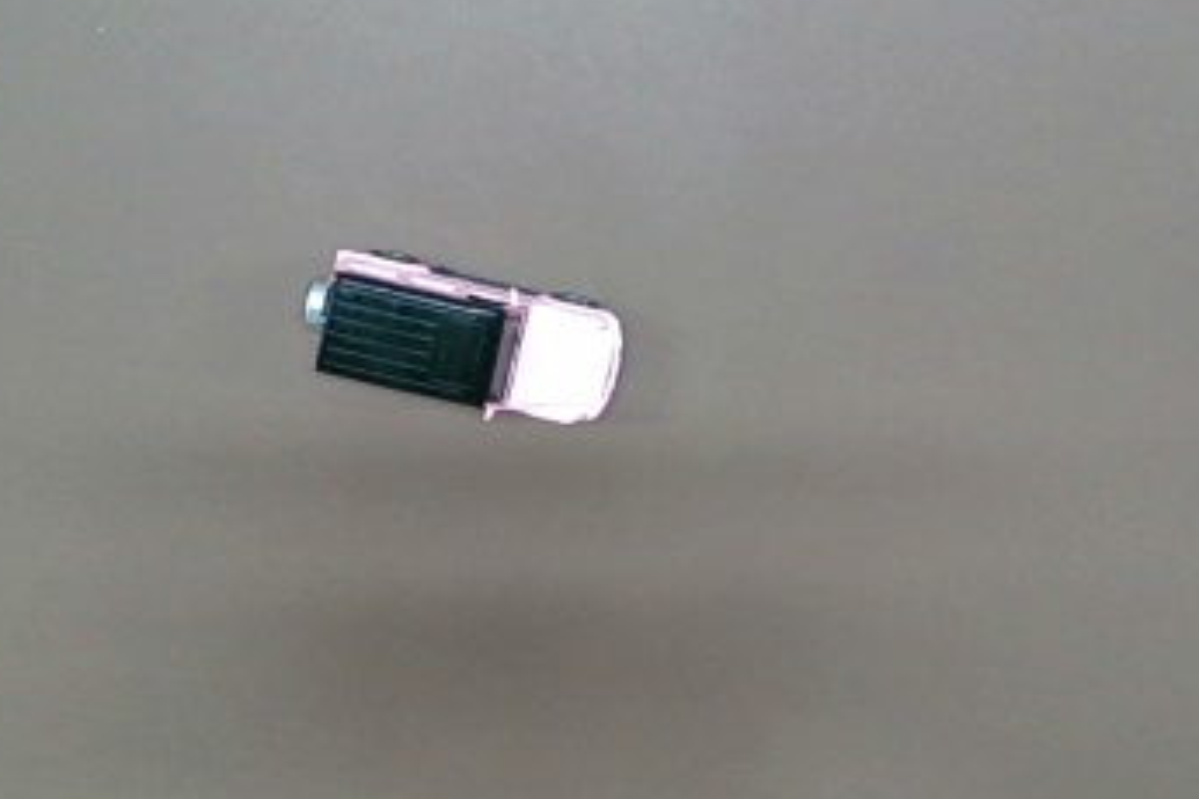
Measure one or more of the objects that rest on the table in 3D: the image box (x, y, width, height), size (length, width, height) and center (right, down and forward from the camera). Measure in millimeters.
1. pink toy car: [306, 250, 316, 174], [126, 52, 49], [-55, -28, 565] mm

